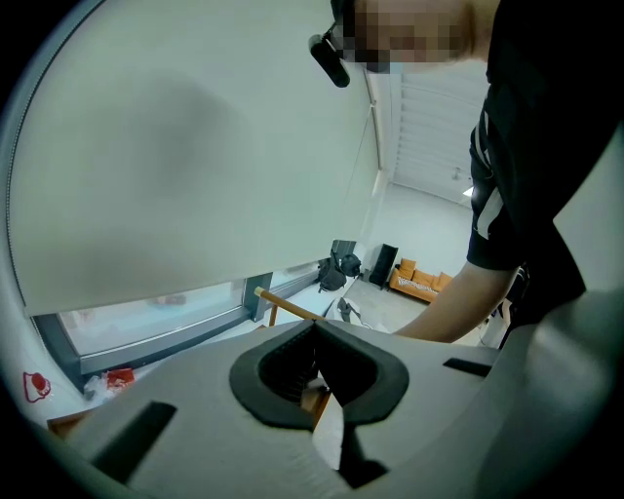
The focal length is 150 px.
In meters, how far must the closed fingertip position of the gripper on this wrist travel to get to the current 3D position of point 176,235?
0.408

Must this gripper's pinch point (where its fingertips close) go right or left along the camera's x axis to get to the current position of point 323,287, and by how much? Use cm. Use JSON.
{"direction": "right", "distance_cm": 10.4}

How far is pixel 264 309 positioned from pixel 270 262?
0.358 meters

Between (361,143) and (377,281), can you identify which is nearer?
(361,143)

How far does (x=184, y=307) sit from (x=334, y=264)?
1362mm

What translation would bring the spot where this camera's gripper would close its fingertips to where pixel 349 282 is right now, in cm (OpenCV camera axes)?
(55.5, 49.1, 205.9)

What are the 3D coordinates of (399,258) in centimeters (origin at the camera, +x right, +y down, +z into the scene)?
(203.4, 28.9, 316.3)

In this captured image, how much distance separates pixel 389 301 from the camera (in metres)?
2.377

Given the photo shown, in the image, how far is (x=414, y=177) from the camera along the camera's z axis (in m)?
2.597

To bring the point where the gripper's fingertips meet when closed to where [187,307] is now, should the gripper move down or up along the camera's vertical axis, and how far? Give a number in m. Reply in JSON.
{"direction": "down", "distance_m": 0.273}

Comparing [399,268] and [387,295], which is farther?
[399,268]

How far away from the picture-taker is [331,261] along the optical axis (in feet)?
5.100

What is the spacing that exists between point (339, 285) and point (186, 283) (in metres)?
1.495

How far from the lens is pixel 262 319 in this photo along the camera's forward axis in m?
0.827

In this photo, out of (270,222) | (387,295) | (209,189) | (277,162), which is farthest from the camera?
(387,295)

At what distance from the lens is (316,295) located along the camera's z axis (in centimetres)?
136.7

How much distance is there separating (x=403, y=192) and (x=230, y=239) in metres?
3.775

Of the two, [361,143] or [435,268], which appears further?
[435,268]

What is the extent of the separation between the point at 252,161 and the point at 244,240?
0.888 ft

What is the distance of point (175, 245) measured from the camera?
0.978ft

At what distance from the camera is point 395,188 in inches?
123.14

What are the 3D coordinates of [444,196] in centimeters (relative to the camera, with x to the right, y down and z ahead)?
(287.2, -109.6, 249.4)

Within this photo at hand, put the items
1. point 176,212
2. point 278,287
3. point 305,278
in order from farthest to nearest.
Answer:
point 305,278 → point 278,287 → point 176,212

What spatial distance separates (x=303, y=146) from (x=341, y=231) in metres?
0.977

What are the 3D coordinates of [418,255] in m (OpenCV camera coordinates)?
(2.464, 0.218, 2.988)

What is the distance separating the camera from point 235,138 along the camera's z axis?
1.112 ft

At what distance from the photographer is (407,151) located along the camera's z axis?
2.000 m
